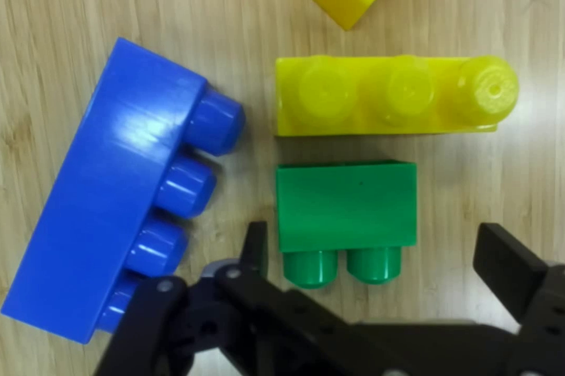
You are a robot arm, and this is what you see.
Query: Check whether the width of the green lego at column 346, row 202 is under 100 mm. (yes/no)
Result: yes
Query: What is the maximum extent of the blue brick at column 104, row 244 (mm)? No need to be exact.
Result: 126 mm
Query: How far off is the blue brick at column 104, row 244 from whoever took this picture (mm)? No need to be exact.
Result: 162 mm
